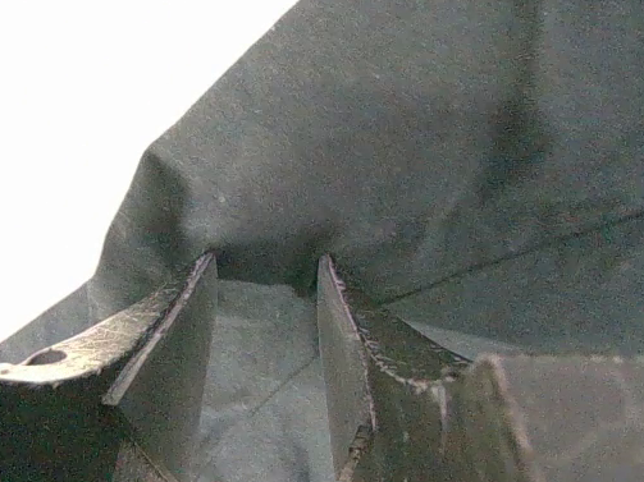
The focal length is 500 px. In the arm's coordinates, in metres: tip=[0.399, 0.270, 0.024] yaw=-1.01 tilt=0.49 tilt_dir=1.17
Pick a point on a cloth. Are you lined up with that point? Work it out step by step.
Cloth: pixel (478, 131)
Spot straight below the gripper: (265, 265)
Gap right in the image ≈ 0.052 m
Gap up in the image ≈ 0.045 m
Image right, in the arm's axes = (cos(yaw), sin(yaw)) = (cos(-1.01), sin(-1.01)) = (0.532, -0.847)
Image up, in the arm's axes = (-sin(yaw), cos(yaw)) = (0.847, 0.532)
Move = gap right × image right + gap up × image up = 0.052 × (0.532, -0.847) + 0.045 × (0.847, 0.532) = (0.066, -0.020) m
Target = tip + move = (0.399, 0.270) + (0.066, -0.020) = (0.465, 0.250) m
Length of the move = √(0.066² + (-0.020)²) = 0.069 m
Lined up (within 0.02 m)? 0.069 ≥ 0.02, so no
